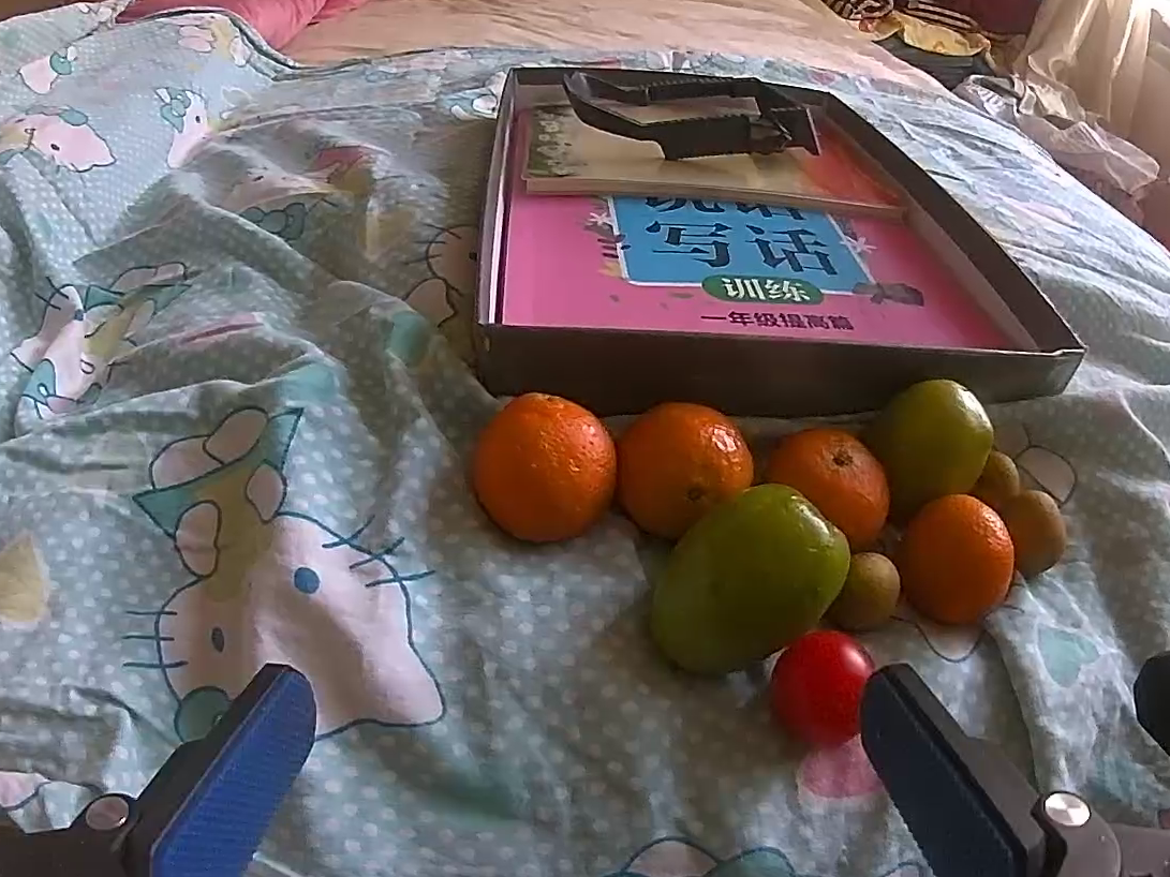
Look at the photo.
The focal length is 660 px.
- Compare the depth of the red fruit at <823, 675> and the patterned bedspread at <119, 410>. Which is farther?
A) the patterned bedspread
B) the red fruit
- A) the patterned bedspread
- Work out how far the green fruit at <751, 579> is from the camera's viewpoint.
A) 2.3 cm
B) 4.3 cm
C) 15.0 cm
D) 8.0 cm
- C) 15.0 cm
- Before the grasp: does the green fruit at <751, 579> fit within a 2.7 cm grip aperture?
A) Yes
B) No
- B) No
